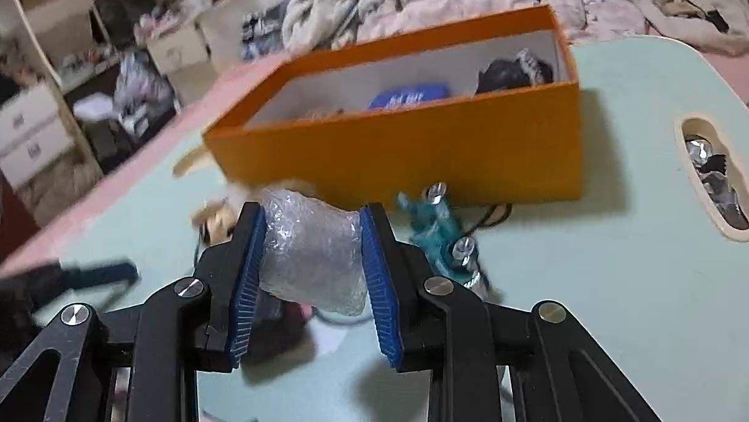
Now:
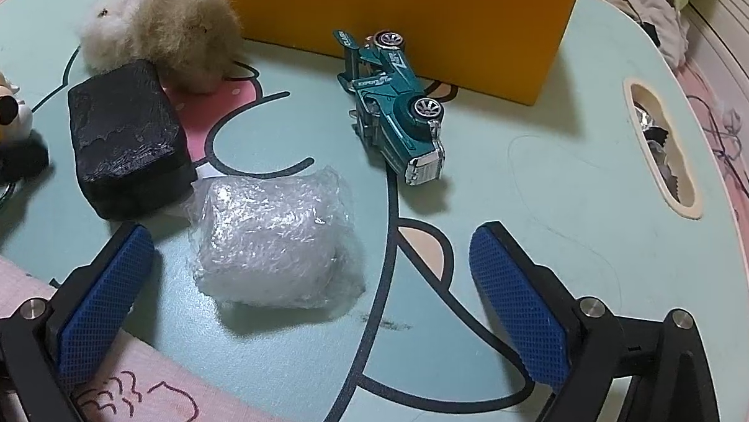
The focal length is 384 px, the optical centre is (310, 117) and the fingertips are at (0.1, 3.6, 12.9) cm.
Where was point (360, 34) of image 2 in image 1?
[416, 191]
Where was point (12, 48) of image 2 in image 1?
[140, 237]
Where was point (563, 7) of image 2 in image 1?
[571, 112]
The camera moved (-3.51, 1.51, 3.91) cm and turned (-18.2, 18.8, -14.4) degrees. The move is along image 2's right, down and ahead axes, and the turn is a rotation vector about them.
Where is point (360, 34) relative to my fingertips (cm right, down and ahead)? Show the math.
Match in image 1: (416, 191)
Lens distortion: small
With the camera's turn undone = (416, 191) rotated by (18.2, -18.8, 14.4) degrees = (282, 75)
Disparity in x = 282 - 360 = -78 px
Pixels from centre = 282 - 310 = -28 px
Depth = (focal length * move right - pixels from centre * move ahead) / disparity = (384 * (-3.51) - (-28) * 3.91) / (-78) = (-1347.84 - (-109.48)) / (-78) = -1238.36 / (-78) = 15.9 cm
Right of the camera = (x - centre x) * depth / focal length = (360 - 310) * 15.9 / 384 = 2.1 cm
Down from the camera = (y - centre y) * depth / focal length = (34 - 117) * 15.9 / 384 = -3.4 cm
From the fingertips = (right, down, depth) - fingertips = (2.1, -3.4, 15.9) - (0.1, 3.6, 12.9) = (2.0, -7.0, 3.0) cm
Between the fingers? no
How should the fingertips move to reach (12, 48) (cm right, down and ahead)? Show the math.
Match in image 1: (140, 237)
Lens distortion: too large to triangulate
Depth: about 20.9 cm
Right of the camera: about -21.2 cm
Down from the camera: about -4.9 cm
From the fingertips = (right, down, depth) - fingertips = (-21.2, -4.9, 20.9) - (0.1, 3.6, 12.9) = (-21.3, -8.5, 8.0) cm
Between the fingers? no
